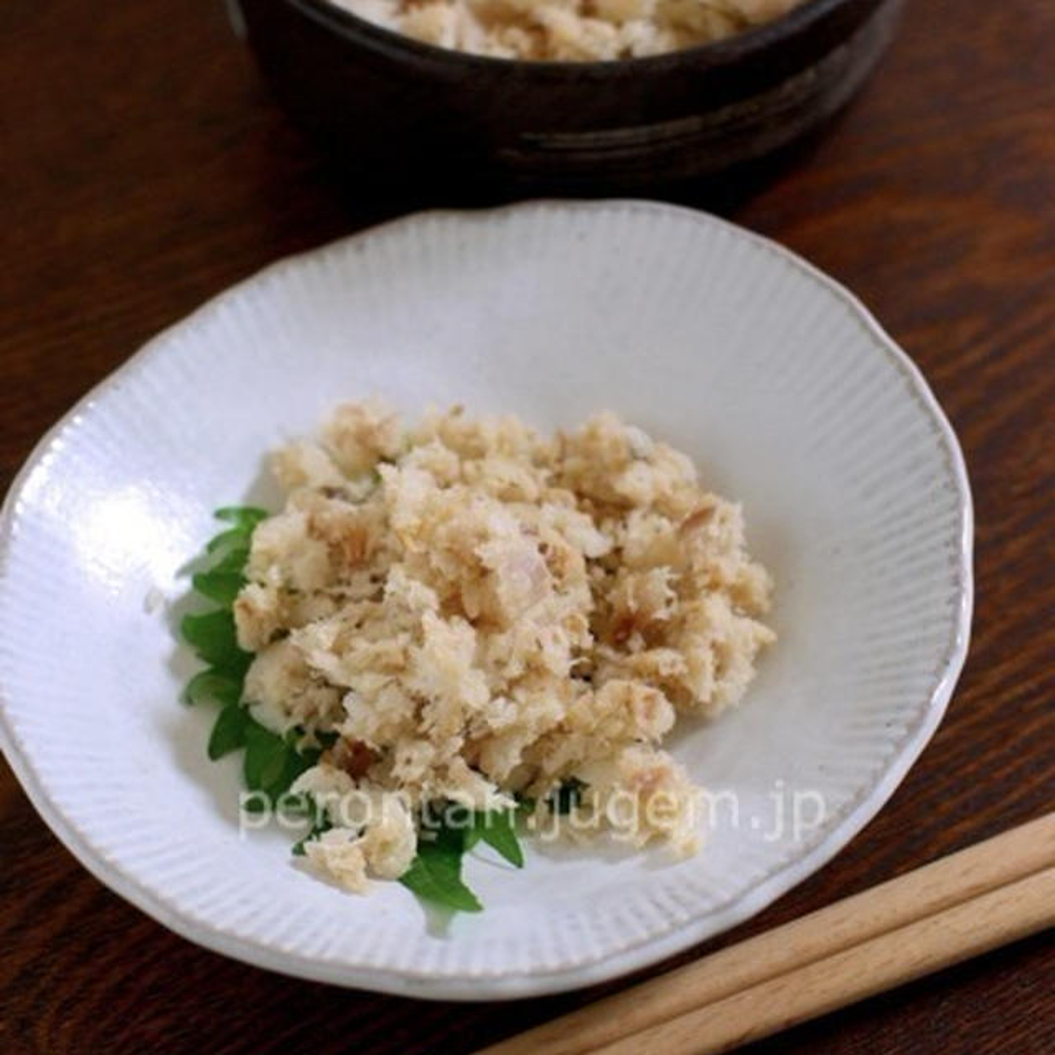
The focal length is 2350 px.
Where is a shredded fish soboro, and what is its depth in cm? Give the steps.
Pixel: (492, 620)
Endpoints: (239, 635), (768, 600)
Apparent size = √((768 − 239)² + (635 − 600)²) = 530 px
True size ≈ 8.8 cm
Distance from the camera = focal length × true size / apparent size = 2350 × 8.8 / 530 = 39.0 cm
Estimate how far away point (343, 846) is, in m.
0.369
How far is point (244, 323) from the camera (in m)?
0.435
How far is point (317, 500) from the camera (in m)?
0.415
